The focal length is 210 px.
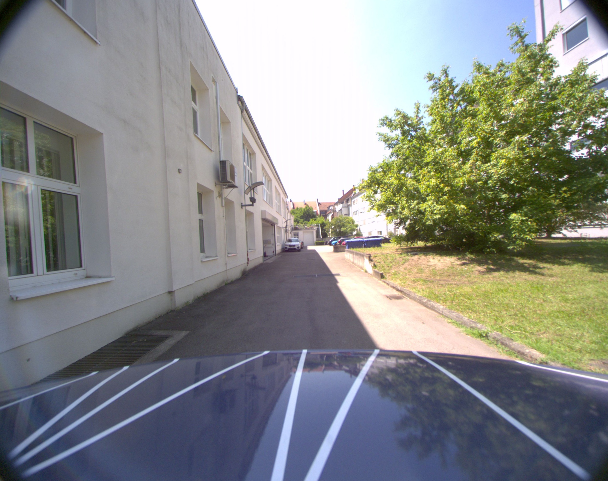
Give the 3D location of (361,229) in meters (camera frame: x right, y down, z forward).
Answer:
(14.79, -3.52, 56.05)

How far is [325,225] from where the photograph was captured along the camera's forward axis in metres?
62.6

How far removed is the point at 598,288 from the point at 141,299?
9.41 meters

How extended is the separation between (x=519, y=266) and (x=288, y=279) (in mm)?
7867

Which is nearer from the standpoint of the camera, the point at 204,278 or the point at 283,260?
the point at 204,278

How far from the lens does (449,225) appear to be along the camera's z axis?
317 inches

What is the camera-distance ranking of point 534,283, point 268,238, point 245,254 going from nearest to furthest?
point 534,283 → point 245,254 → point 268,238

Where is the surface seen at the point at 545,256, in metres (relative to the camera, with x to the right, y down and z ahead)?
(7.94, 0.46, 7.06)

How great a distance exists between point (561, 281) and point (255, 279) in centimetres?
956

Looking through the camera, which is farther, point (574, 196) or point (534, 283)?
point (574, 196)

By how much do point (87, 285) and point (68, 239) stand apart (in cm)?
77

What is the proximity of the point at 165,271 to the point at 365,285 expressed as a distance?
242 inches

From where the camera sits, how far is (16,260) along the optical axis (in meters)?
2.60

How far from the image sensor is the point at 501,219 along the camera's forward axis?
25.4 feet

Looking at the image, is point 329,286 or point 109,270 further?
point 329,286

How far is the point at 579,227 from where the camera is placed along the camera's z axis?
39.9 feet

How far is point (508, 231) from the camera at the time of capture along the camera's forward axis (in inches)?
280

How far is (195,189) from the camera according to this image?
248 inches

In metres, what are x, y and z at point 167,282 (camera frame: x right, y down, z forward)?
(-2.99, 0.86, 4.64)

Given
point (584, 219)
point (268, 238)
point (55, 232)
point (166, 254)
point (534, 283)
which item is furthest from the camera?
point (268, 238)

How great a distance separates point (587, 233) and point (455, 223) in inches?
566

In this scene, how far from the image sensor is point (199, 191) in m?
6.53

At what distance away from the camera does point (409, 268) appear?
7857mm
